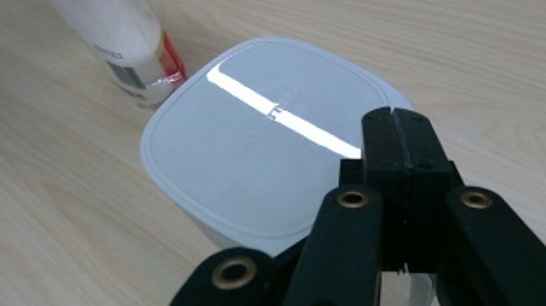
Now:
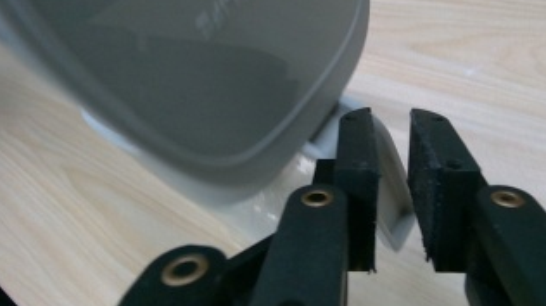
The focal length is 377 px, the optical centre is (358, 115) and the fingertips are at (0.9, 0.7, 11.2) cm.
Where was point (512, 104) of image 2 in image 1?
[496, 176]
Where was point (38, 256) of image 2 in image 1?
[15, 282]
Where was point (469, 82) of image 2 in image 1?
[459, 149]
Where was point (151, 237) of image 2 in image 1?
[142, 272]
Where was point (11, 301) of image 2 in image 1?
out of view
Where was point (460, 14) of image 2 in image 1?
[454, 80]
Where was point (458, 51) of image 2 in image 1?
[451, 116]
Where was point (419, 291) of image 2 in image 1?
out of view
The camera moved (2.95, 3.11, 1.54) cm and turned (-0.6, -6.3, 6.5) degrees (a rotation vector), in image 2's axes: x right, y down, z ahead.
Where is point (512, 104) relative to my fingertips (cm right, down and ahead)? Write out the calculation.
Same point in image 1: (496, 176)
Lens distortion: small
Without the rotation = (496, 176) rotated by (0.6, 6.3, -6.5) degrees = (551, 156)
Shift in y = 156 − 104 = 52 px
Pixels from centre = 156 − 115 = 41 px
Depth = (focal length × move down − pixels from centre × move ahead) ÷ shift = (377 × 3.11 − 41 × 1.54) ÷ 52 = (1172.47 − 63.14) ÷ 52 = 1109.33 ÷ 52 = 21.3 cm
Right of the camera = (x − centre x) × depth ÷ focal length = (512 − 358) × 21.3 ÷ 377 = 8.7 cm
Down from the camera = (y − centre y) × depth ÷ focal length = (104 − 115) × 21.3 ÷ 377 = -0.6 cm
Offset = (right, down, depth) − fingertips = (8.7, -0.6, 21.3) − (0.9, 0.7, 11.2) = (7.8, -1.3, 10.1) cm
Between the fingers? no
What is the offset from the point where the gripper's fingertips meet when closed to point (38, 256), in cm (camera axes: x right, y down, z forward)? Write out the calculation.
Same point in image 1: (15, 282)
Lens distortion: small
Without the rotation = (15, 282) rotated by (0.6, 6.3, -6.5) degrees = (104, 296)
Shift in x = 104 − 38 = 66 px
Pixels from centre = 104 − 358 = -254 px
Depth = (focal length × move right − pixels from centre × move ahead) ÷ shift = (377 × 2.95 − (-254) × 1.54) ÷ 66 = (1112.15 − (-391.16)) ÷ 66 = 1503.31 ÷ 66 = 22.8 cm
Right of the camera ≈ -19.6 cm
Down from the camera ≈ 8.6 cm
Offset = (right, down, depth) − fingertips = (-19.6, 8.6, 22.8) − (0.9, 0.7, 11.2) = (-20.5, 7.9, 11.6) cm
Between the fingers? no
